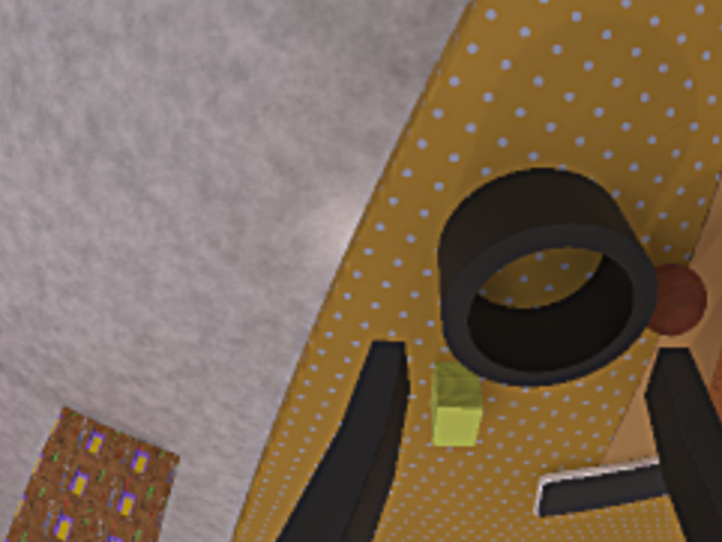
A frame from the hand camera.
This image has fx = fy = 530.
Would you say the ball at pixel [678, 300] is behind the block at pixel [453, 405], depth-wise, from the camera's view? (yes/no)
No.
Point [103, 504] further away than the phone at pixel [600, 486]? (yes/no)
Yes.
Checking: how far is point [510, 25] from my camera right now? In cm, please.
Somewhere near 19.3 cm.
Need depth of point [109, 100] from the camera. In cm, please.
I'd estimate 105.3 cm.
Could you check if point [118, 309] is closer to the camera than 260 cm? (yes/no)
Yes.
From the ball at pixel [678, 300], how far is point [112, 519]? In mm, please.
It comes to 1905 mm.
